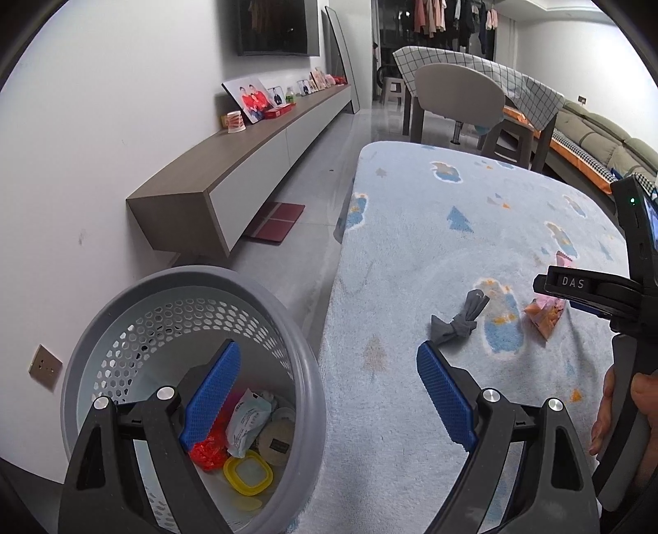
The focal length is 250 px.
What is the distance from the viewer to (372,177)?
36.8 cm

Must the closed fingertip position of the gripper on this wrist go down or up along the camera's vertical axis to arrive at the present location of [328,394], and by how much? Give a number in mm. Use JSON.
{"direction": "down", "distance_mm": 47}

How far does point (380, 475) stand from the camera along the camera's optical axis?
0.12 m

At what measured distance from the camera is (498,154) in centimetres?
132.2

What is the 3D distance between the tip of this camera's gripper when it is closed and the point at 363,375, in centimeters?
5.8

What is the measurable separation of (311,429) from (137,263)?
2.527 feet

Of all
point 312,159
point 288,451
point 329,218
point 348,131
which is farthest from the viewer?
point 348,131

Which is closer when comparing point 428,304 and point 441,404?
point 441,404

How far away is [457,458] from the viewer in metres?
0.12

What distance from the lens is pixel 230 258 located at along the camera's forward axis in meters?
0.90

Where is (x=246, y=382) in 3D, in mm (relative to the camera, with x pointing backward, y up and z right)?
(-340, -161, -126)

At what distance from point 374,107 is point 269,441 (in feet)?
12.48

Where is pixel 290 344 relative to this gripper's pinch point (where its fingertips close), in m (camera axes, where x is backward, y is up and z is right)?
(-0.032, -0.011, -0.026)

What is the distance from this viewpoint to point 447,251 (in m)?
0.25

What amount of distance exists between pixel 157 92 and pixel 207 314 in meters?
0.80

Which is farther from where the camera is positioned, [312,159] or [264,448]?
[312,159]

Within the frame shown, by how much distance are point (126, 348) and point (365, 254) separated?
295mm

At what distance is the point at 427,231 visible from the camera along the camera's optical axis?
0.28 meters

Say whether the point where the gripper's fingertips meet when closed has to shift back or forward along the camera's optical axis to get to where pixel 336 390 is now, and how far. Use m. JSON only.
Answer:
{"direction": "forward", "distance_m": 0.031}

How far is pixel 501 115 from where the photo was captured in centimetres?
66.5

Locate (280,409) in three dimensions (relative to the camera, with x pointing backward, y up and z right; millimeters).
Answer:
(-360, -216, -79)

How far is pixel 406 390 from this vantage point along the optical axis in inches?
6.26

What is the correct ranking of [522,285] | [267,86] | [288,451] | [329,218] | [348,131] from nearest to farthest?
[522,285]
[288,451]
[329,218]
[267,86]
[348,131]

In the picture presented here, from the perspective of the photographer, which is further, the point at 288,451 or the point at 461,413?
the point at 288,451

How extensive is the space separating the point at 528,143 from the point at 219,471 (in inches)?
72.91

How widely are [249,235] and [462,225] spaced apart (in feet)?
2.76

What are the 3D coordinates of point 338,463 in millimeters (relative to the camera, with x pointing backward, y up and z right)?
(-126, -118, 5)
